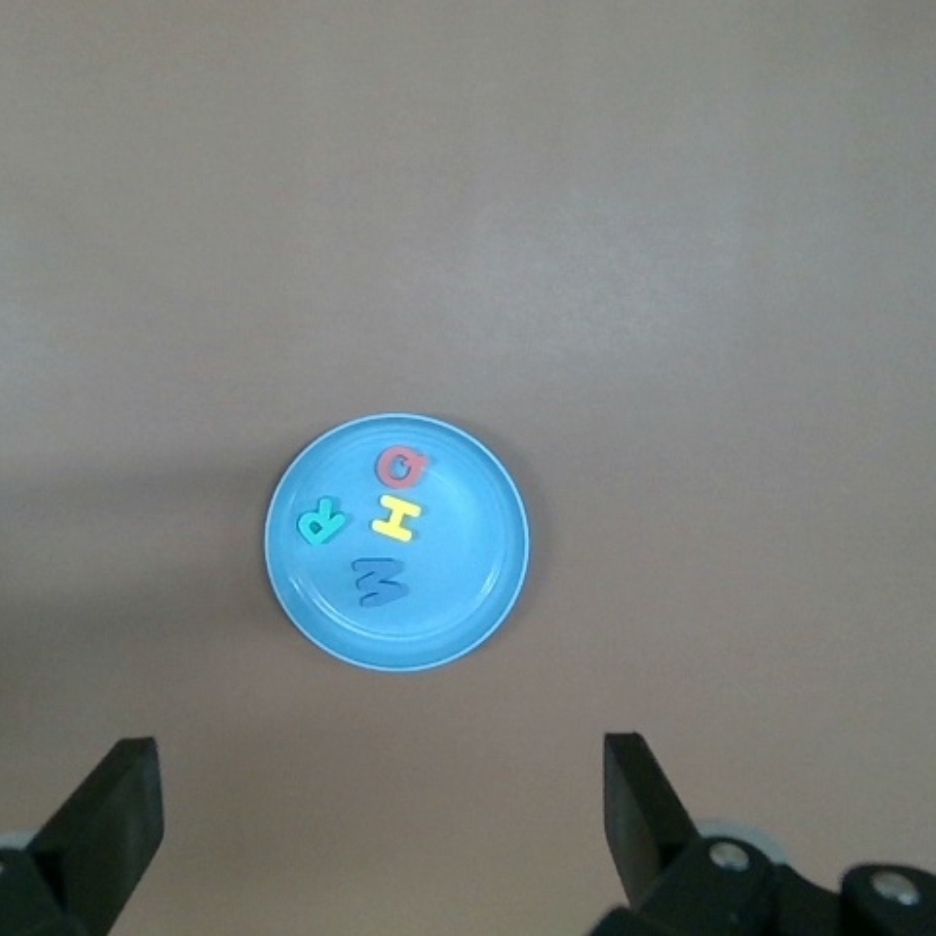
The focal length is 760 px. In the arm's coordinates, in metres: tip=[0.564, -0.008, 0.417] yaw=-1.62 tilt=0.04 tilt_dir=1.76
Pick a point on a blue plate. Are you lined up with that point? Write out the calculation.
Blue plate: at (396, 531)
Going straight down, the gripper lands at: (433, 481)
Gap right in the picture ~ -0.028 m
Gap up in the picture ~ -0.037 m
Picture right, in the arm's axes = (cos(yaw), sin(yaw)) = (cos(-1.62), sin(-1.62)) = (-0.049, -0.999)
Picture up, in the arm's axes = (-sin(yaw), cos(yaw)) = (0.999, -0.049)
Move = gap right * picture right + gap up * picture up = -0.028 * (-0.049, -0.999) + (-0.037) * (0.999, -0.049) = (-0.036, 0.030) m
Goal = tip + move = (0.564, -0.008) + (-0.036, 0.030) = (0.528, 0.022) m
Length of the move = sqrt((-0.036)**2 + 0.030**2) = 0.047 m
Lined up (within 0.02 m)? 0.047 >= 0.02, so no
